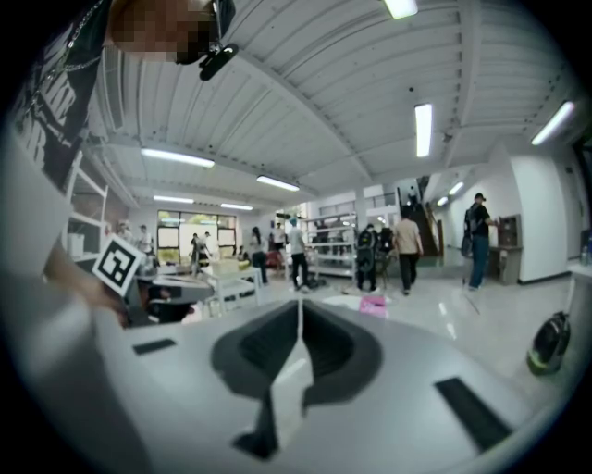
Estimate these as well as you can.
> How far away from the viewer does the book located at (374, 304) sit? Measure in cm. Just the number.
78.3
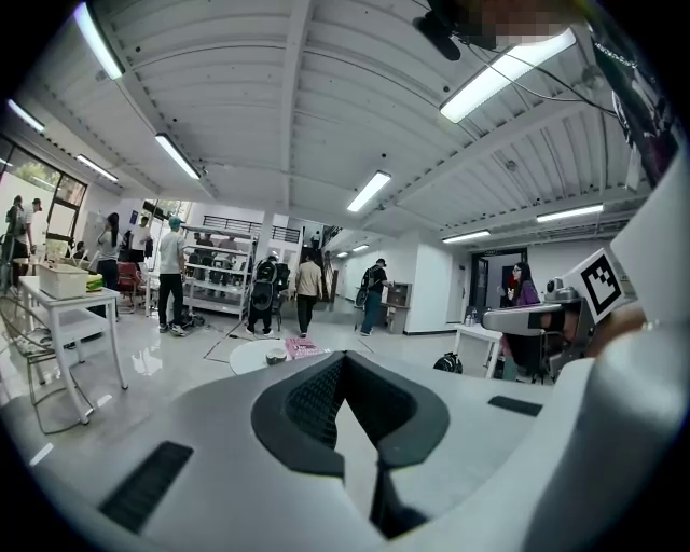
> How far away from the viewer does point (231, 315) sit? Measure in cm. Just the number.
316.8
